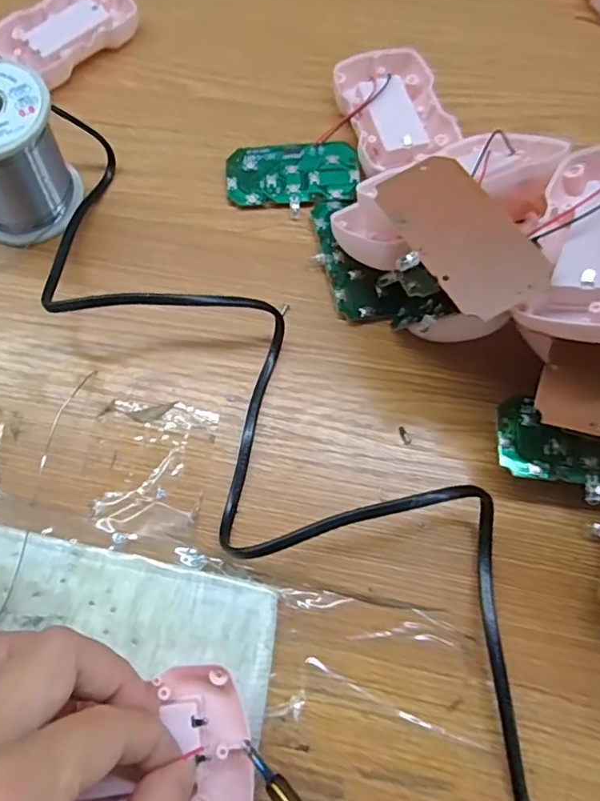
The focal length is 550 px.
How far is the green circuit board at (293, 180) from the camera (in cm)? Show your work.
Endpoints: (224, 182), (361, 173)
Real size ~ 7.6 cm
Apparent size = sqrt((361 - 224)**2 + (182 - 173)**2) = 137 px
Distance from the camera = focal length * real size / apparent size = 550 * 7.6 / 137 = 30.5 cm
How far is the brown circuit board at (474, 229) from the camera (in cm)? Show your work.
Endpoints: (411, 165), (520, 306)
Real size ~ 6.9 cm
Apparent size = sqrt((520 - 411)**2 + (306 - 165)**2) = 178 px
Distance from the camera = focal length * real size / apparent size = 550 * 6.9 / 178 = 21.3 cm
